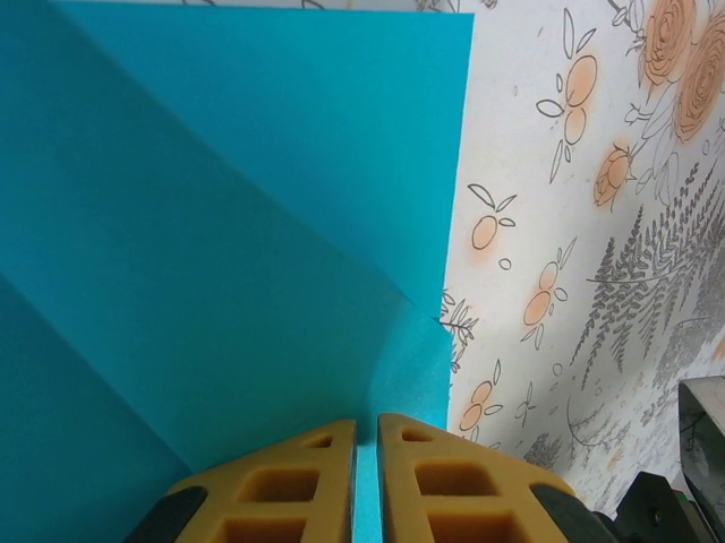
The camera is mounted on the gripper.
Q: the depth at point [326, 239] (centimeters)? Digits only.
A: 7.0
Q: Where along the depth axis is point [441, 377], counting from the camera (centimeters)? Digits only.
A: 10.2
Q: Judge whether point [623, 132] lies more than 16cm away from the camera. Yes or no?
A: No
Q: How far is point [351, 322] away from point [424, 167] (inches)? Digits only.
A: 1.2
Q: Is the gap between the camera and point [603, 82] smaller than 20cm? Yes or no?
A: Yes
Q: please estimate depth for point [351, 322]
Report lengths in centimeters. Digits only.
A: 8.0
